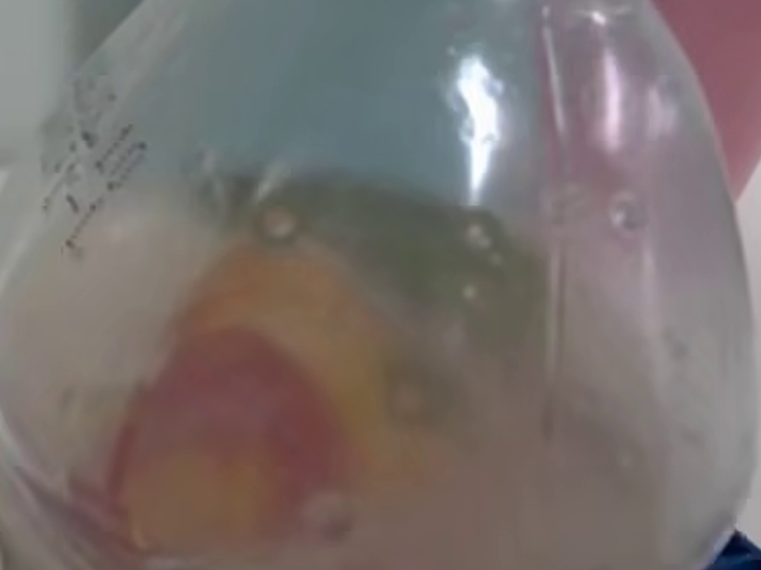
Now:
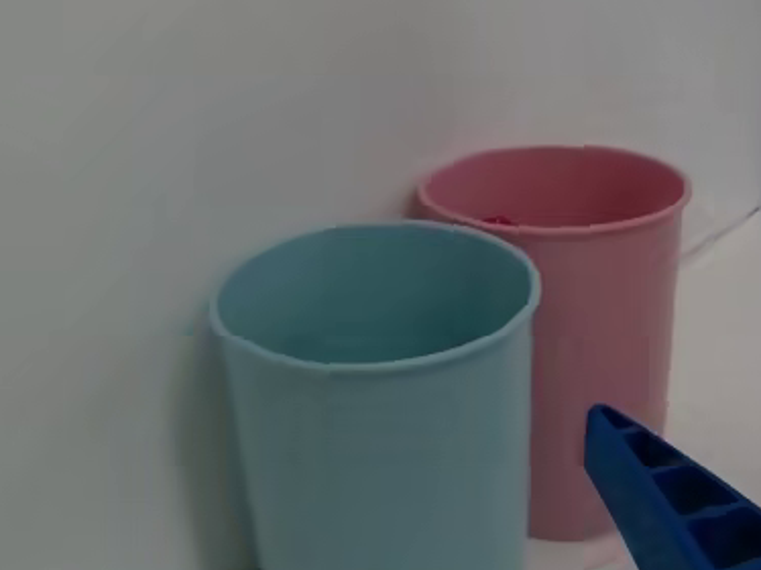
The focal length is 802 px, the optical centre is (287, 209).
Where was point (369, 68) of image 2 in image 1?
out of view
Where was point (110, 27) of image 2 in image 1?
out of view
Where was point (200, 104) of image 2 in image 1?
out of view
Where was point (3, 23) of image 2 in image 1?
out of view
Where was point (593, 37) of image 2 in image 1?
out of view
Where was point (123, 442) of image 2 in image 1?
out of view
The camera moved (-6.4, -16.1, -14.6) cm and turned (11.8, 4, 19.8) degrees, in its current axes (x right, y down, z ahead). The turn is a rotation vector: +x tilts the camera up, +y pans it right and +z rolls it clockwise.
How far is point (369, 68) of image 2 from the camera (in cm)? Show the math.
Match in image 1: out of view, so can't triangulate
Depth by eye ~ 50.5 cm
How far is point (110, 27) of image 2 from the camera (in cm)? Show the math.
Match in image 1: out of view, so can't triangulate
Depth by eye ~ 39.1 cm
